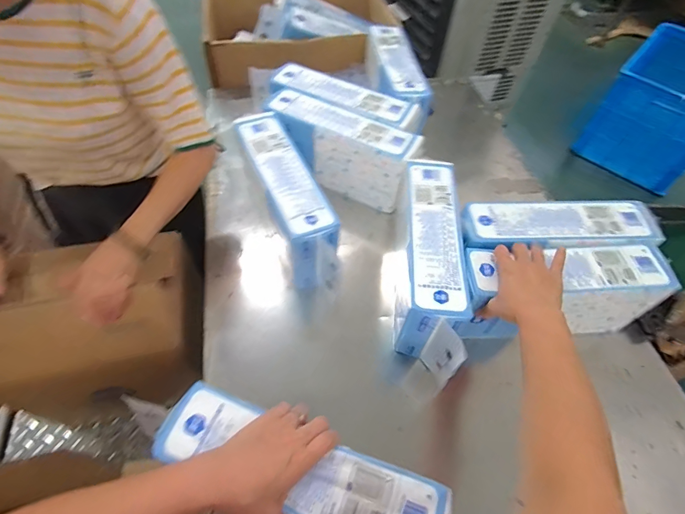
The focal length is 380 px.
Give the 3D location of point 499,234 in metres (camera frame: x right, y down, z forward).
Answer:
(0.255, -0.036, 0.615)

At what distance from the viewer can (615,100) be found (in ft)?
6.047

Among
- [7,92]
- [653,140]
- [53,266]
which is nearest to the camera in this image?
[7,92]

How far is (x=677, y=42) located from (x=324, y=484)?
8.088ft

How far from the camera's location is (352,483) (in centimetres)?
41.1

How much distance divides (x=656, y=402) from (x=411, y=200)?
51.5 centimetres

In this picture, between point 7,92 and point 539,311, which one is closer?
point 539,311

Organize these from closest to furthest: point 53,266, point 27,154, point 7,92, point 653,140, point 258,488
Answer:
point 258,488, point 7,92, point 27,154, point 53,266, point 653,140

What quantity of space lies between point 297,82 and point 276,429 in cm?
71.1

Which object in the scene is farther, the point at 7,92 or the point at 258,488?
the point at 7,92

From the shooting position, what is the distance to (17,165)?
0.636m

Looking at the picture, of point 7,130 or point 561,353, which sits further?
point 7,130

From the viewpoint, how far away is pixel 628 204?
0.654 m

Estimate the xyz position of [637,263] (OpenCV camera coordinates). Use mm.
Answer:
(456, 10, 585)

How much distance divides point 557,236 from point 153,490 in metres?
0.636

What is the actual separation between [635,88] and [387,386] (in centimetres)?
190.2

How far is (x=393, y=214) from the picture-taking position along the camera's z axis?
0.858 metres

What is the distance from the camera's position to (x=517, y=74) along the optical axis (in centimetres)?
132.0

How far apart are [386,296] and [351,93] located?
46.0 cm

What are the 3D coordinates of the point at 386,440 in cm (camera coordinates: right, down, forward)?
(9.9, 41.0, 84.6)

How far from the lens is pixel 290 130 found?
2.601ft

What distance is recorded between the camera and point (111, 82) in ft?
1.787

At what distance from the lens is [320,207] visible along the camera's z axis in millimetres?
630
